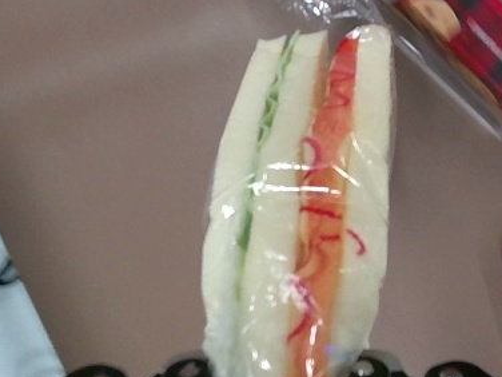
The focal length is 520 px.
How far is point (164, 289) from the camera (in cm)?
48.9
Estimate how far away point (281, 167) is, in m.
0.130
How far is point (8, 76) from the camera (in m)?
0.444
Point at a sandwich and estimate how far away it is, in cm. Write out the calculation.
Pixel: (298, 213)
Opposite edges: (205, 241), (386, 249)
Size in pixels = √((386 - 205)² + (249 - 241)²) = 181 px
Physical size ≈ 4.3 cm
Distance from the camera = focal length · physical size / size in pixels = 520 · 4.3 / 181 = 12.4 cm
